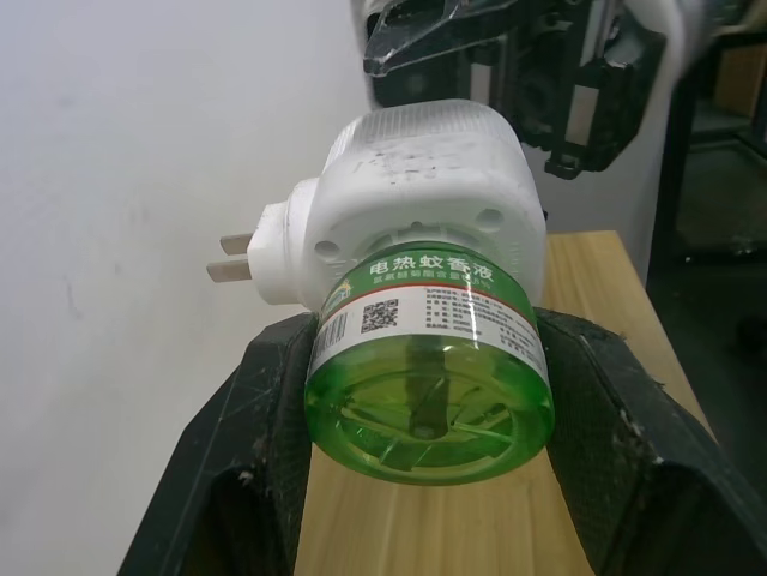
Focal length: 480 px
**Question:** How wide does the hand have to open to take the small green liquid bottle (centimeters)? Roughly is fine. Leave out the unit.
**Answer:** 4

